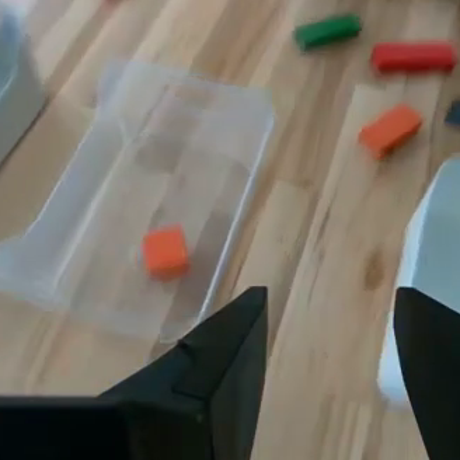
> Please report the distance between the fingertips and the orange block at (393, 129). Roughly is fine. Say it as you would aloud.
Thirty-six centimetres.
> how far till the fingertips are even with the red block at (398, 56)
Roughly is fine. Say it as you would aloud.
Forty-two centimetres.
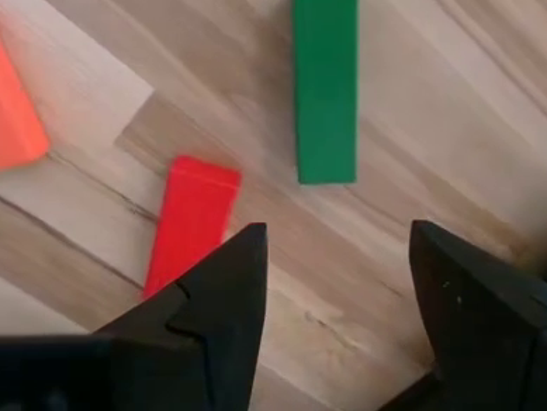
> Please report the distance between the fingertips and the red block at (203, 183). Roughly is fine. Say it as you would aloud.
Ten centimetres.
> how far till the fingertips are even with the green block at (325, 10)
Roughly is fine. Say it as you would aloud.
Eight centimetres.
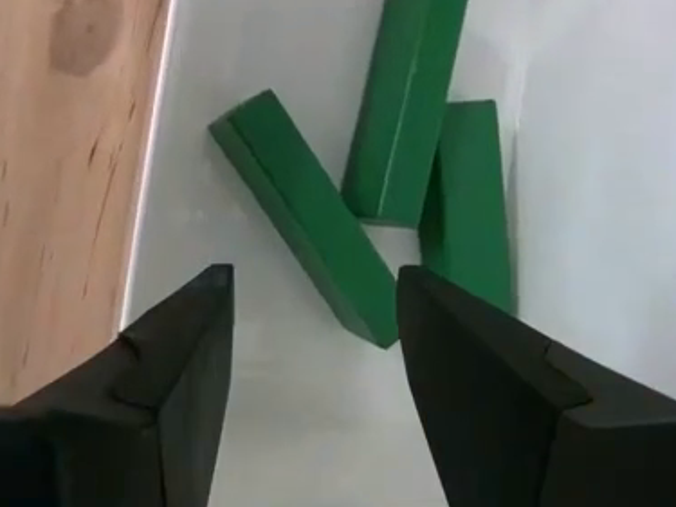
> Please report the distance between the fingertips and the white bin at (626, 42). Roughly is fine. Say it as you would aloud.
Thirteen centimetres.
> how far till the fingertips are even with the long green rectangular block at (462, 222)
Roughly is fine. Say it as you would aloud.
Seven centimetres.
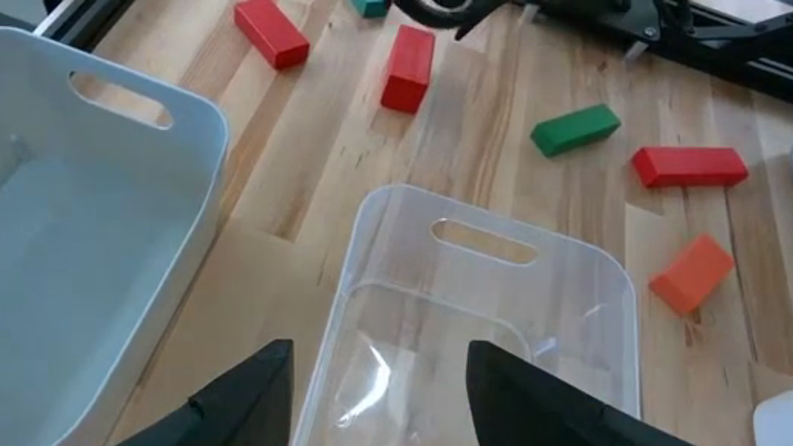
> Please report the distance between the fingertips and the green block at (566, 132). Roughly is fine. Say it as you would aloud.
Thirty-four centimetres.
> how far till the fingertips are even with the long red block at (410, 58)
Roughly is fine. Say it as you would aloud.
Thirty centimetres.
